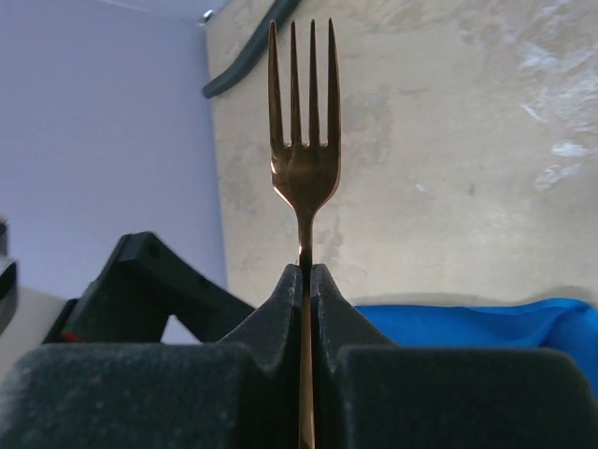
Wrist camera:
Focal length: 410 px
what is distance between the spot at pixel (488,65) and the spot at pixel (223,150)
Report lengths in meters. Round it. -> 0.47 meters
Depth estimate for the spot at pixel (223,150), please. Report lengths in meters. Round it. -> 0.69 meters
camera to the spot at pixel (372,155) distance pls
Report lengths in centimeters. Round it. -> 43 centimeters
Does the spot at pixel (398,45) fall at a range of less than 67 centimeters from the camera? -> yes
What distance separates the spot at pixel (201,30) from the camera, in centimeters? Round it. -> 76 centimeters
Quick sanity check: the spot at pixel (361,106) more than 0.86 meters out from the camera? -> no
